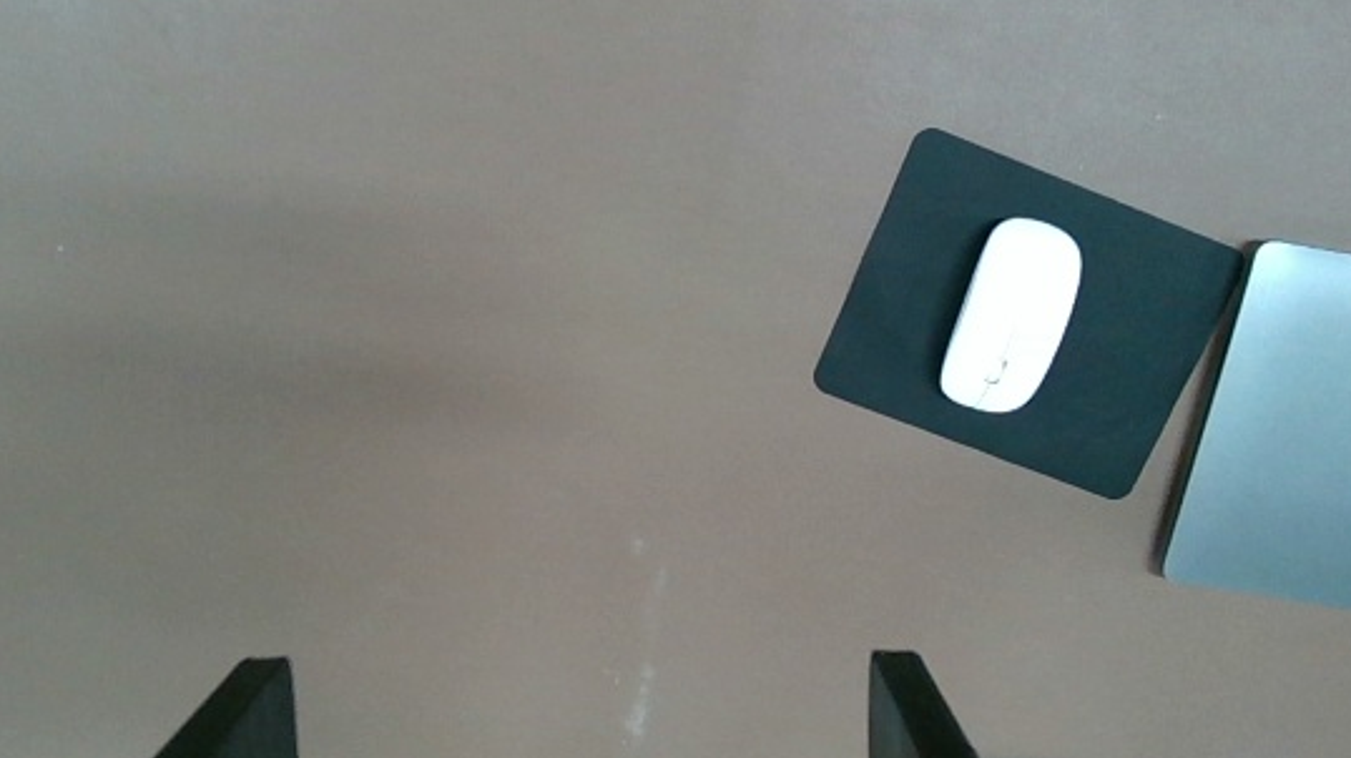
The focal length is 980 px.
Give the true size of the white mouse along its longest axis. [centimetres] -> 11.0 centimeters.
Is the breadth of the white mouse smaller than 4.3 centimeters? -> No.
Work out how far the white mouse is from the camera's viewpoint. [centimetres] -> 53.5 centimeters.
